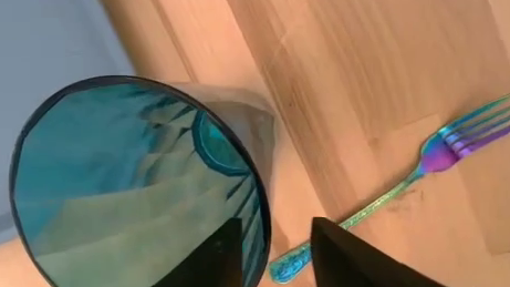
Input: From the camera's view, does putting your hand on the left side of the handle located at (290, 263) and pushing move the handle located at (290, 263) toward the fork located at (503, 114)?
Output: Yes
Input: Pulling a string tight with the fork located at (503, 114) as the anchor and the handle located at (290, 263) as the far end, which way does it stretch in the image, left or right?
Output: Left
